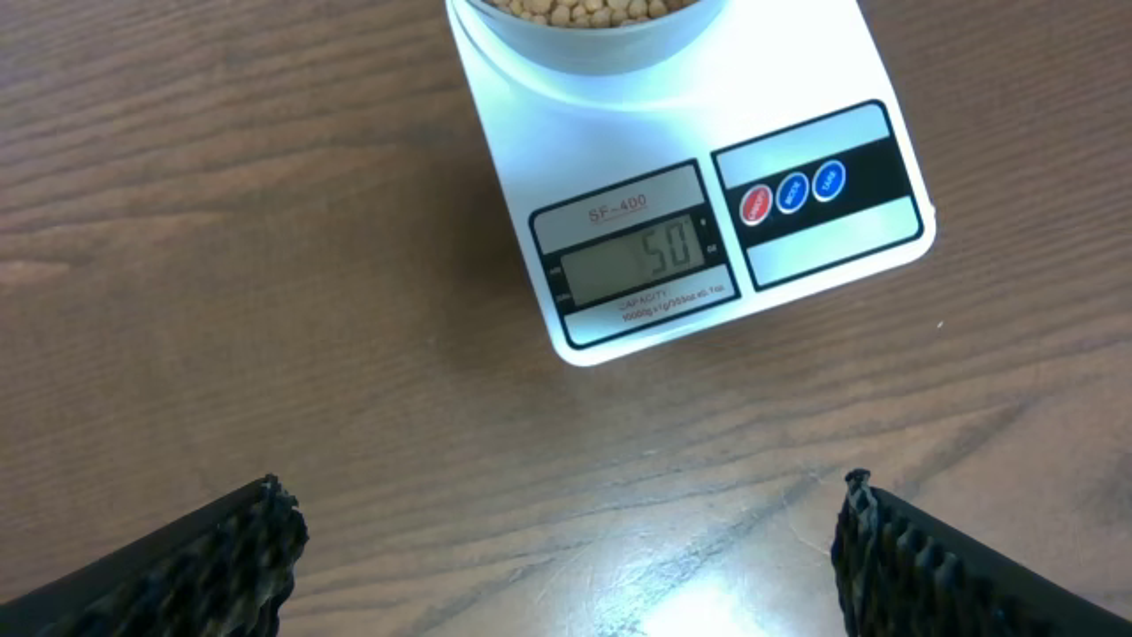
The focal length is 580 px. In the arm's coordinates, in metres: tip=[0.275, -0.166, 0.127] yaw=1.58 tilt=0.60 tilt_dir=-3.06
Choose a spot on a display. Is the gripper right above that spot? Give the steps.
Display: at (655, 253)
Where the gripper would land: (585, 453)
Error right in the picture ≈ 0.027 m
Error up in the picture ≈ 0.076 m
Picture right, in the arm's axes = (cos(yaw), sin(yaw)) = (cos(1.58), sin(1.58)) = (-0.009, 1.000)
Picture up, in the arm's axes = (-sin(yaw), cos(yaw)) = (-1.000, -0.009)
Move = error right × picture right + error up × picture up = 0.027 × (-0.009, 1.000) + 0.076 × (-1.000, -0.009) = (-0.076, 0.026) m
New position = tip + move = (0.275, -0.166) + (-0.076, 0.026) = (0.199, -0.140) m
Length of the move = √((-0.076)² + 0.026²) = 0.080 m
Lined up (within 0.02 m)? 0.080 ≥ 0.02, so no
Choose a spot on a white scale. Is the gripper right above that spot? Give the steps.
White scale: at (713, 179)
Where the gripper would land: (585, 453)
Error right in the picture ≈ 0.049 m
Error up in the picture ≈ 0.103 m
Picture right, in the arm's axes = (cos(yaw), sin(yaw)) = (cos(1.58), sin(1.58)) = (-0.009, 1.000)
Picture up, in the arm's axes = (-sin(yaw), cos(yaw)) = (-1.000, -0.009)
Move = error right × picture right + error up × picture up = 0.049 × (-0.009, 1.000) + 0.103 × (-1.000, -0.009) = (-0.103, 0.048) m
New position = tip + move = (0.275, -0.166) + (-0.103, 0.048) = (0.172, -0.118) m
Length of the move = √((-0.103)² + 0.048²) = 0.114 m
Lined up (within 0.02 m)? 0.114 ≥ 0.02, so no
